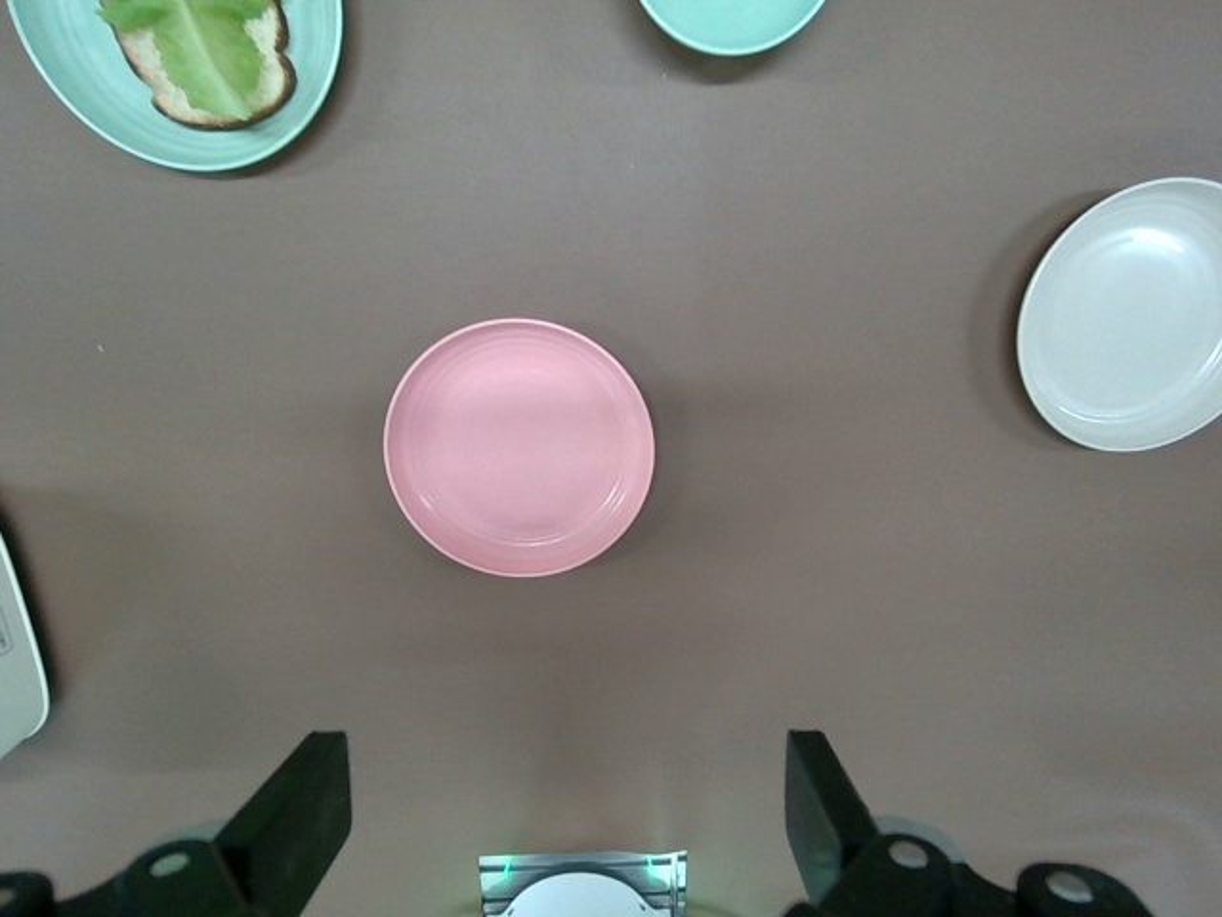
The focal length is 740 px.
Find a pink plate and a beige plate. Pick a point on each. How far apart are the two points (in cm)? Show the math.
Pink plate: at (520, 449), depth ≈ 56.9 cm
Beige plate: at (1125, 316), depth ≈ 55.2 cm
Gap across the image ≈ 46.8 cm
Depth gap = 56.9 − 55.2 = 1.7 cm
Total distance = √(gap across the image² + depth gap²) = √(46.8² + 1.7²) = 46.8 cm
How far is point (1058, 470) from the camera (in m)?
0.59
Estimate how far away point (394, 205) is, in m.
0.52
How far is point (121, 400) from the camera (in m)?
0.55
